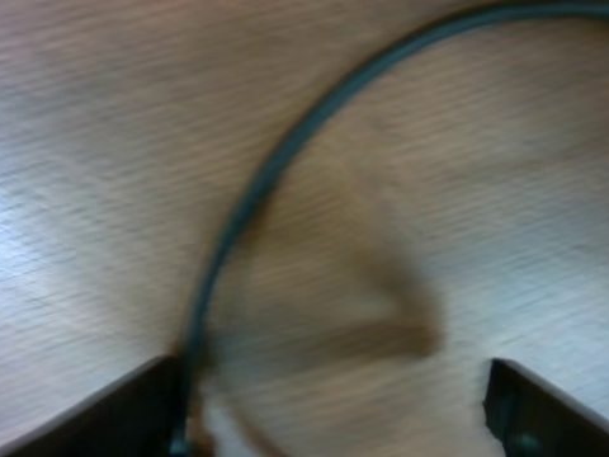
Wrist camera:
What's the depth of the spot at pixel (x=550, y=401) in this frame (m)? Leave out the unit.
0.068
the camera and the spot at pixel (x=470, y=232) more than 0.071 m apart?
yes
What's the distance from my viewpoint to the spot at pixel (x=608, y=368) (m)? Leave out the unit.
0.112
